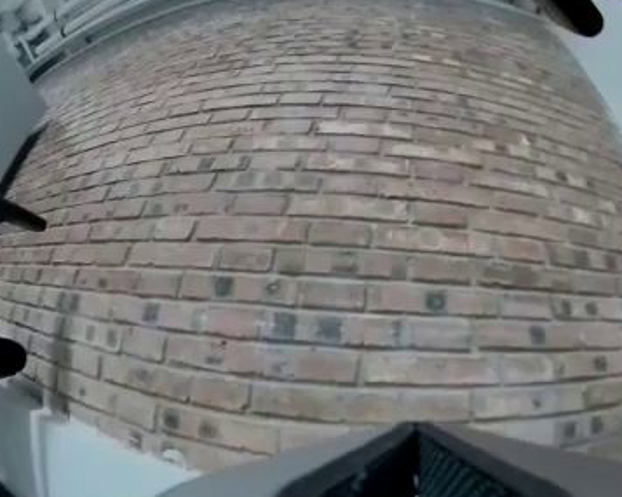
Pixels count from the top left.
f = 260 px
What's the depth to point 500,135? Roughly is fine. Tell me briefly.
Point 500,135 has a depth from the camera of 21 inches.

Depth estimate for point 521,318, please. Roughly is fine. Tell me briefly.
Point 521,318 lies at roughly 13 inches from the camera.

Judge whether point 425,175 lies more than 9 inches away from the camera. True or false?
true

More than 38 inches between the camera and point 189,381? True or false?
false

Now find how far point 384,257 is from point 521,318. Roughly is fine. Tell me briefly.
The 3D distance between point 521,318 and point 384,257 comes to 11 inches.

